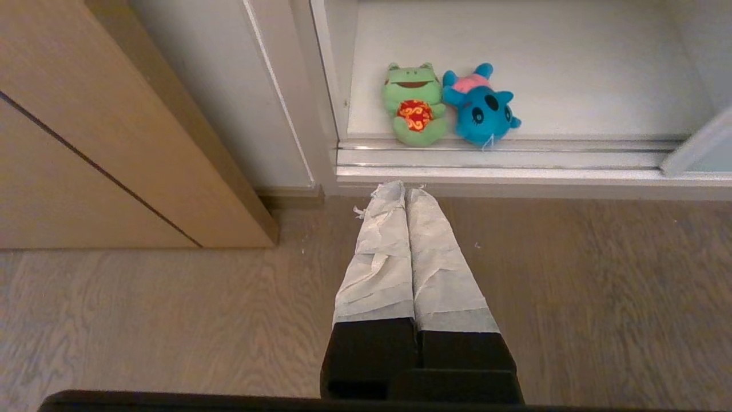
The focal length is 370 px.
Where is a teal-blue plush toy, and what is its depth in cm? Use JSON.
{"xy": [486, 121], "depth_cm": 69.5}
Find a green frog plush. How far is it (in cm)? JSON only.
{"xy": [413, 89], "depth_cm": 74.0}
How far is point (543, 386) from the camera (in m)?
0.64
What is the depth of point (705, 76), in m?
0.81
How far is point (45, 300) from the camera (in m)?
0.78
